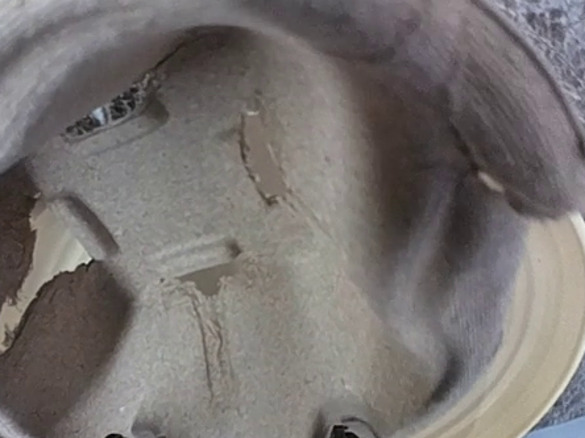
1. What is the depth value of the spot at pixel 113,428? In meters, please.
About 0.091 meters.
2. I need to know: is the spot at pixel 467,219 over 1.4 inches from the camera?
Yes.
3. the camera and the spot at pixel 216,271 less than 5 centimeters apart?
No.
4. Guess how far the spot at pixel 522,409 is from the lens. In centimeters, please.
About 15.2 centimeters.
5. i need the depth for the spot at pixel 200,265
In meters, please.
About 0.104 meters.
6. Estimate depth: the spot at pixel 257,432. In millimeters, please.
About 93 millimeters.
